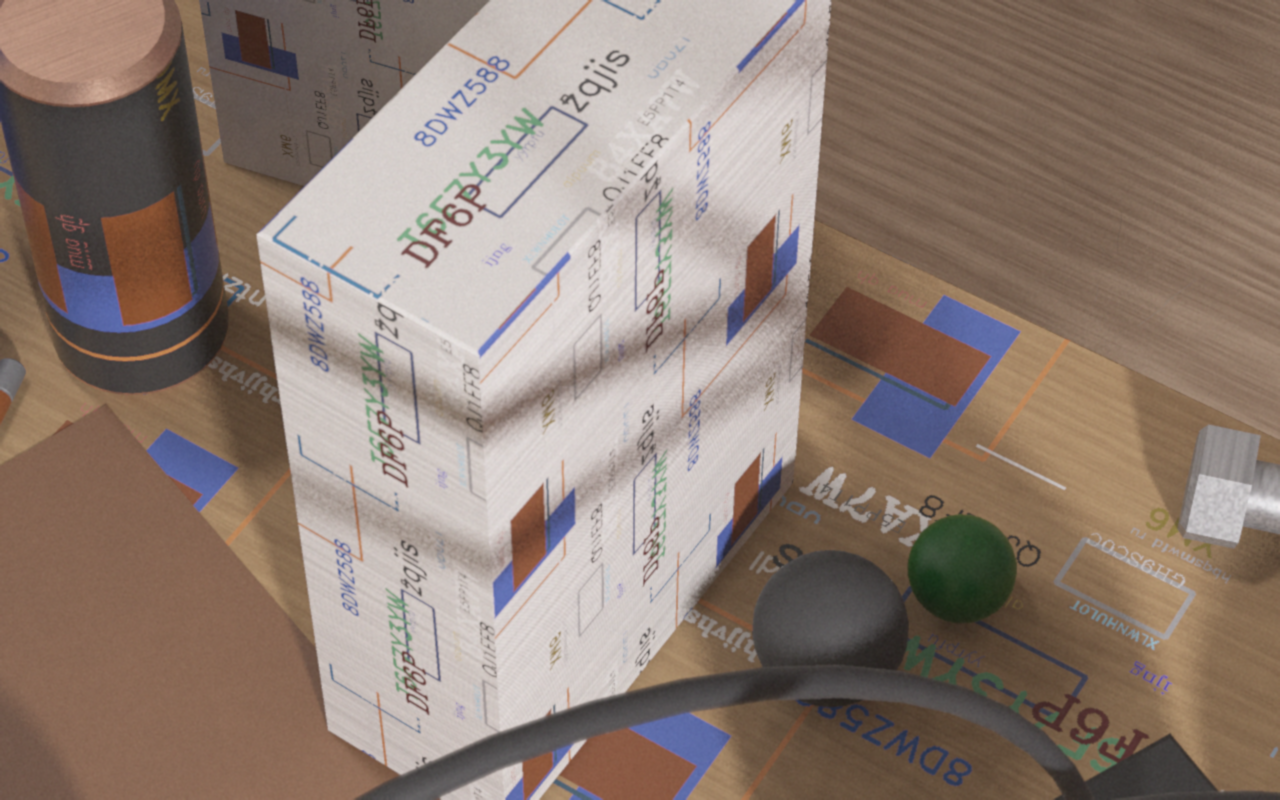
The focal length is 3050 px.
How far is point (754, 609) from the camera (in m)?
0.833
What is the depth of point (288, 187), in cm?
95.7
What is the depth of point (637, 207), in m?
0.687
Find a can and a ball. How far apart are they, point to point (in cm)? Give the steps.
Can: pixel (113, 188), depth ≈ 83.0 cm
Ball: pixel (830, 617), depth ≈ 81.2 cm
Gap in the image plane ≈ 22.6 cm
Depth gap = 83.0 − 81.2 = 1.8 cm
Distance = √(gap in the image plane² + depth gap²) = √(22.6² + 1.8²) = 22.7 cm
